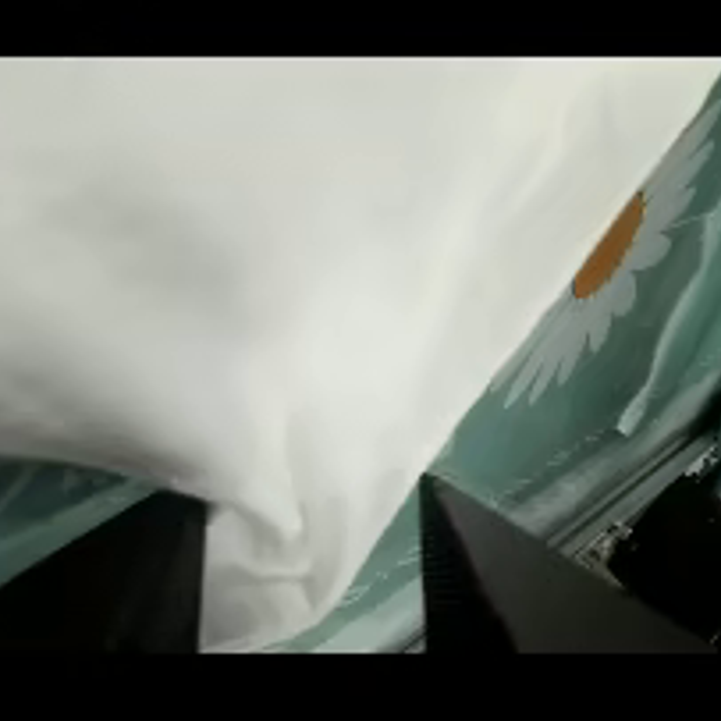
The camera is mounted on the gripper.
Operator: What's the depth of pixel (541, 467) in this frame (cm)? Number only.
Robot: 29.2
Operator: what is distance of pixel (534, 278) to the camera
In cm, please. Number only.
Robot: 20.7
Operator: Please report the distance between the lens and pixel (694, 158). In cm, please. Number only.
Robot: 23.0
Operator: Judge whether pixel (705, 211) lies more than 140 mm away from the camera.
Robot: Yes
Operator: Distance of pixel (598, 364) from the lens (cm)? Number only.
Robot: 27.1
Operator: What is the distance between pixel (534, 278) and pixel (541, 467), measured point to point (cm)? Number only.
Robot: 10.3
